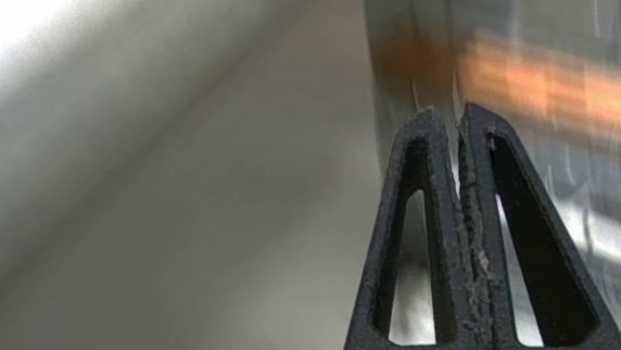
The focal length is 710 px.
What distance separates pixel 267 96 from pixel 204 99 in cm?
4.3

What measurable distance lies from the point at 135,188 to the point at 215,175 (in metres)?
0.044

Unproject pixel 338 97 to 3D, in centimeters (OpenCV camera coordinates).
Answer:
(1.5, -4.0, 35.9)

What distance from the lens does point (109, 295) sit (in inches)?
10.22

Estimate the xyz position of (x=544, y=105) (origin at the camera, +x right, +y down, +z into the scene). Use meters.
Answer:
(0.177, -0.052, 0.514)

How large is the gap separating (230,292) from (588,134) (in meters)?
0.316

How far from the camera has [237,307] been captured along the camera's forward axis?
34.0 cm

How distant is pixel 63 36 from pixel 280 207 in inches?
7.00

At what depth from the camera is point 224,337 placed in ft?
1.109

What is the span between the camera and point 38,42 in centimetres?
17.2

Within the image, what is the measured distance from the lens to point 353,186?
405 mm

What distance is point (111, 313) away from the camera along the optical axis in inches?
10.42

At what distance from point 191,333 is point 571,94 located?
339 millimetres

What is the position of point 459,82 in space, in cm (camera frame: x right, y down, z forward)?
(11.9, -7.4, 55.0)

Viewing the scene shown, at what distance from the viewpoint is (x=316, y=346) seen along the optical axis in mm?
434

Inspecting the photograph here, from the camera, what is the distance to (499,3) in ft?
2.050

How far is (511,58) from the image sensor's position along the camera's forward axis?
543 mm
